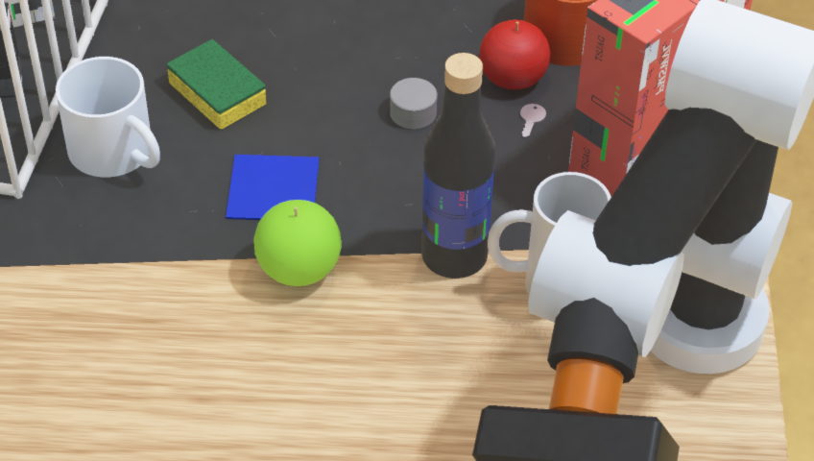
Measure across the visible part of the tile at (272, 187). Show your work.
Physical size ≈ 7.9 cm
Edge pixels: (230, 186), (315, 189)
Size in the image = √((315 - 230)² + (189 - 186)²) = 85 px
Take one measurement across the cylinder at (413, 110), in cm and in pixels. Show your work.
Physical size ≈ 5.0 cm
Edge pixels: (413, 78), (413, 128)
Size in the image = 128 - 78 = 50 px
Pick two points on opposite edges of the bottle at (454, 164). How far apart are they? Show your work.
Physical size ≈ 5.8 cm
Edge pixels: (424, 164), (494, 166)
Size in the image = √((494 - 424)² + (166 - 164)²) = 70 px
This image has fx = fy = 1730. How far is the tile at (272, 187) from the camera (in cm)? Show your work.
Depth = focal length × physical size / size in the image = 1730 × 7.9 / 85 = 160.8 cm
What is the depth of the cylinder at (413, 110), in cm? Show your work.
Depth = focal length × physical size / size in the image = 1730 × 5.0 / 50 = 173.0 cm
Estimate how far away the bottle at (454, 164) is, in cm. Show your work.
Depth = focal length × physical size / size in the image = 1730 × 5.8 / 70 = 143.3 cm
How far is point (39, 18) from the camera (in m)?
1.76
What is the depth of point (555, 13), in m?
1.68
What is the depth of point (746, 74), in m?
1.21
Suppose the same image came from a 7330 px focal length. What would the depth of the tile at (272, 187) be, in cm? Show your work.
Depth = focal length × physical size / size in the image = 7330 × 7.9 / 85 = 681.3 cm
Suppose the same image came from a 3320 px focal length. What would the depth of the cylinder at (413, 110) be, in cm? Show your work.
Depth = focal length × physical size / size in the image = 3320 × 5.0 / 50 = 332.0 cm
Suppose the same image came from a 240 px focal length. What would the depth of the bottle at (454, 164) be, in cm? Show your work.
Depth = focal length × physical size / size in the image = 240 × 5.8 / 70 = 19.9 cm
